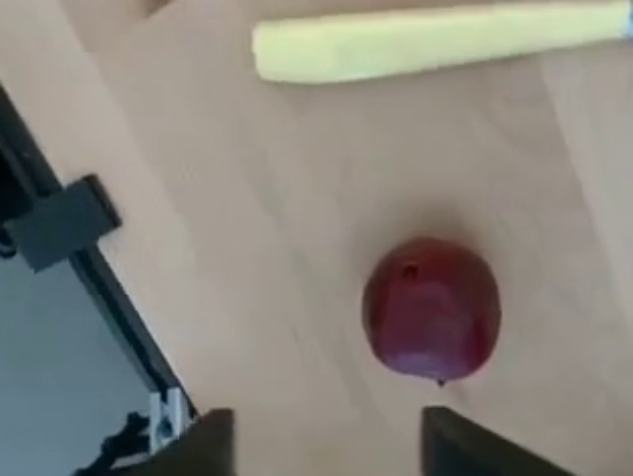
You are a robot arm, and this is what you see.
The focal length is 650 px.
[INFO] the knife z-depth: 0.18 meters
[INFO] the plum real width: 0.04 meters
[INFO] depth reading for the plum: 0.20 meters
